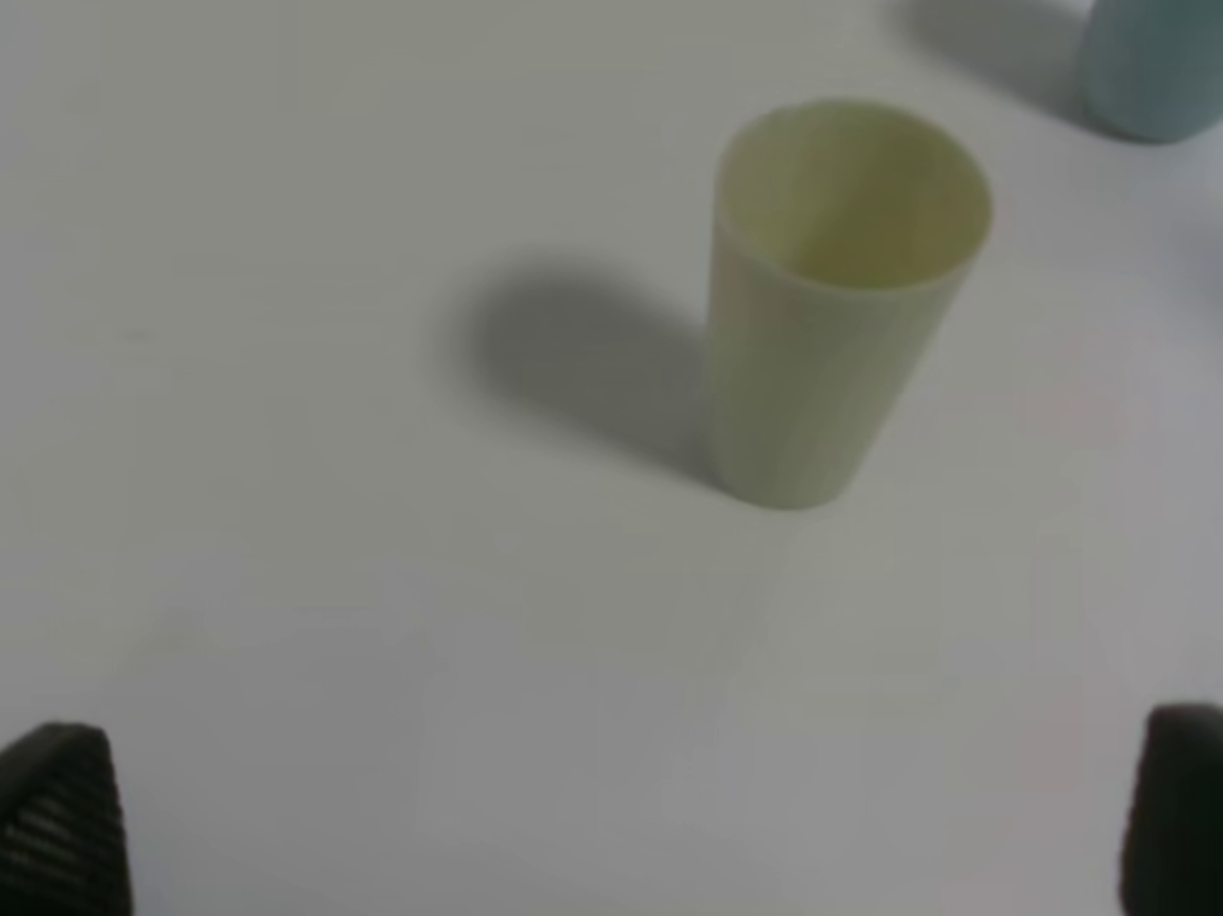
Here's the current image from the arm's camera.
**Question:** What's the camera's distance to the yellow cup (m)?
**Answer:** Approx. 0.288 meters.

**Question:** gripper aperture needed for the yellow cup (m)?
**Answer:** Approx. 0.058 meters.

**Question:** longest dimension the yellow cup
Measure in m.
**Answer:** Approx. 0.104 meters.

